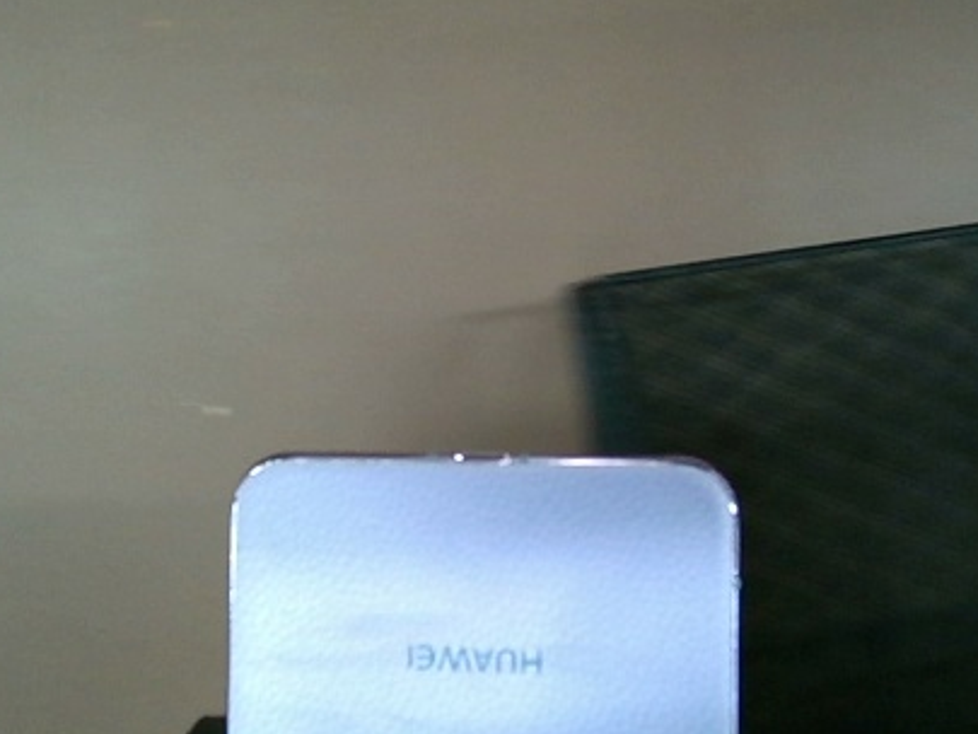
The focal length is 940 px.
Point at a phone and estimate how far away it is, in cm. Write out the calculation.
Position in the image: (481, 706)
Opposite edges: (228, 723), (737, 723)
Span in pixels = 737 - 228 = 509 px
Physical span: about 7.4 cm
Distance from the camera = focal length * physical span / span in pixels = 940 * 7.4 / 509 = 13.7 cm
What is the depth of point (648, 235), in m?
0.36
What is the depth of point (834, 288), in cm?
36.5
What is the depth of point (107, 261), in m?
0.34
